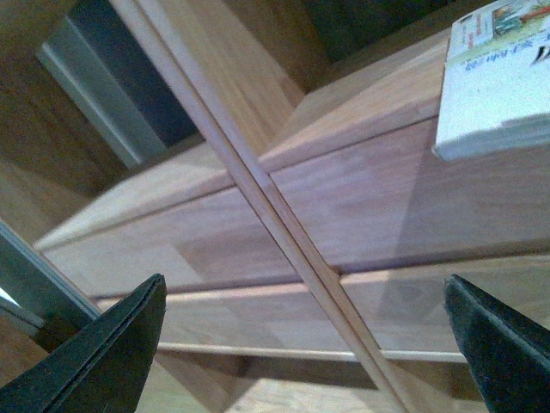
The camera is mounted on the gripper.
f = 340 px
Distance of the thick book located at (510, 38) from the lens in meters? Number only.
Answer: 0.218
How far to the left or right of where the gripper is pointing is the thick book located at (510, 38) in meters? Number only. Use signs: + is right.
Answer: 0.143
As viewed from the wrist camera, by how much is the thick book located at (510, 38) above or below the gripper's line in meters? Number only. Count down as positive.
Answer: -0.056
